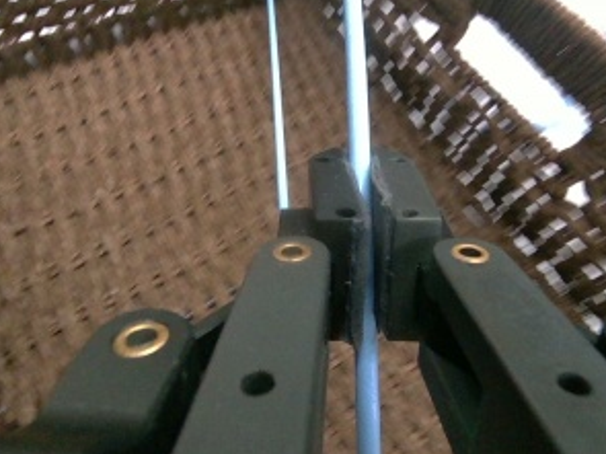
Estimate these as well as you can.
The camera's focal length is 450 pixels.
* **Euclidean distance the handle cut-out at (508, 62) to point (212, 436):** 22.9 centimetres
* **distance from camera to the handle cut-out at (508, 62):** 21.7 centimetres
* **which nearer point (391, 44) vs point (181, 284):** point (181, 284)
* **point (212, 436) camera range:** 4.7 centimetres
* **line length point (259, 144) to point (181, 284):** 9.1 centimetres
